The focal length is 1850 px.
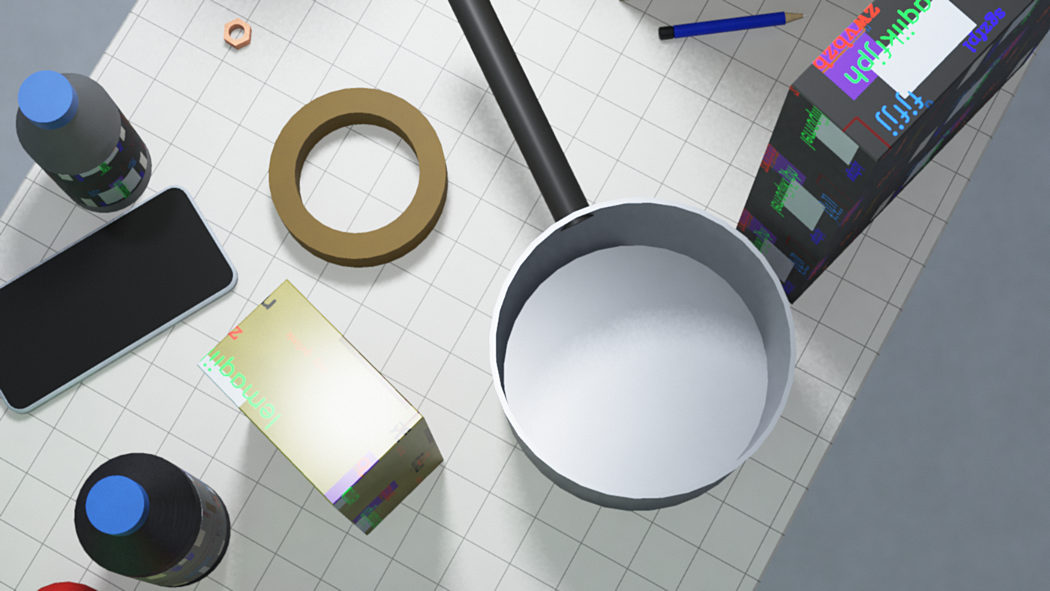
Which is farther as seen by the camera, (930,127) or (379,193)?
(379,193)

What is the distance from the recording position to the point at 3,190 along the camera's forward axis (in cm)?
206.8

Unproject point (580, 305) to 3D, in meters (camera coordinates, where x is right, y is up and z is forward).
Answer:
(0.034, -0.006, 1.123)

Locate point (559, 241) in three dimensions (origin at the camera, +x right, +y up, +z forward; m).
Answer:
(0.020, 0.031, 1.070)

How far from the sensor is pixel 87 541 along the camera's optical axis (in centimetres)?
98.6

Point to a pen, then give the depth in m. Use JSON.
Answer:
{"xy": [727, 25], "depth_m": 1.156}

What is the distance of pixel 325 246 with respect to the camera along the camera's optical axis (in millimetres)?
1113

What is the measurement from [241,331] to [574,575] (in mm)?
270

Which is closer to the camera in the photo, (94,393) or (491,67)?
(491,67)

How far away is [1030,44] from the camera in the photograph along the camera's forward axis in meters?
1.062

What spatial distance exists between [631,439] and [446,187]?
0.628 ft

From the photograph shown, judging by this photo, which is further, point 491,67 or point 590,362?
point 590,362

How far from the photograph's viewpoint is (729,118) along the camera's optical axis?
1151 mm

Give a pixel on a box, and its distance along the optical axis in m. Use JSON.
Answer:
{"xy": [324, 407], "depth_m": 0.940}

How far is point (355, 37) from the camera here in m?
1.167

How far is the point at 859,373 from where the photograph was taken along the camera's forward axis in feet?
3.660

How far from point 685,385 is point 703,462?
4.8 centimetres

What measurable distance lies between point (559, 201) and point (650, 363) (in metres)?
0.131

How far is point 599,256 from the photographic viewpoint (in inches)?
44.47
